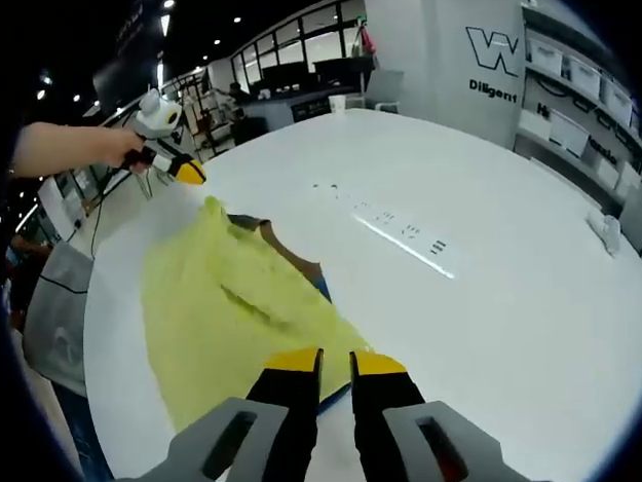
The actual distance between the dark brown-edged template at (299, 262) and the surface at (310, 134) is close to 515 mm.
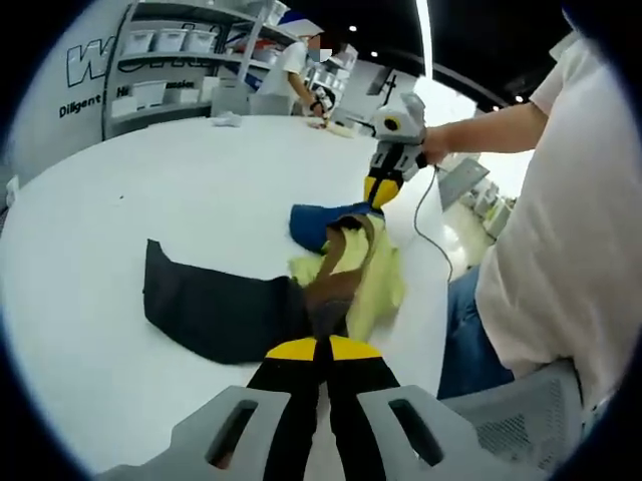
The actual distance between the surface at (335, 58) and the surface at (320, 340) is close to 4525 mm.
